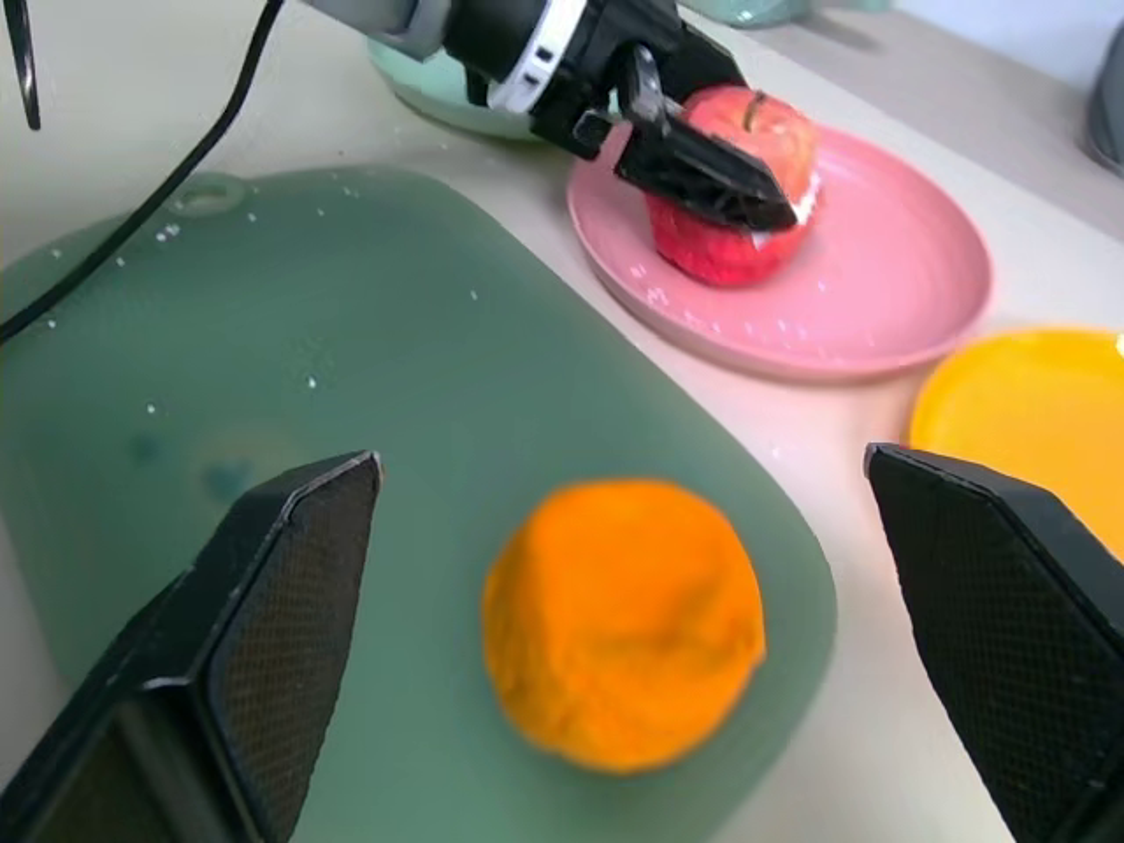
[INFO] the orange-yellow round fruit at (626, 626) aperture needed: 6.6 centimetres
